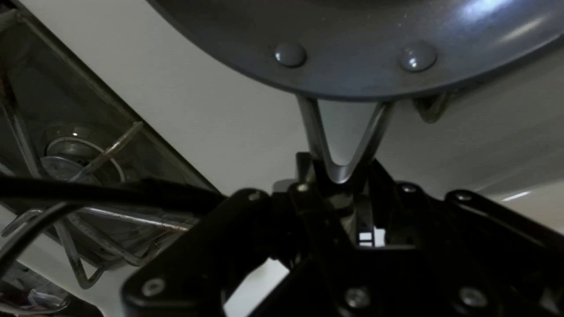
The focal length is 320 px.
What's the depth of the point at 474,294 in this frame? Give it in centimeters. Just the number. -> 7.2
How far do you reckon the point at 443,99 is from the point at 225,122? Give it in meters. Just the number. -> 0.151
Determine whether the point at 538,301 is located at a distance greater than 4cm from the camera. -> Yes.
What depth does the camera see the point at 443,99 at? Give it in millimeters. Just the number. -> 205
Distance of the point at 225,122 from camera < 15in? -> Yes.
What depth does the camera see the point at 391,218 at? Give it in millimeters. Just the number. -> 117
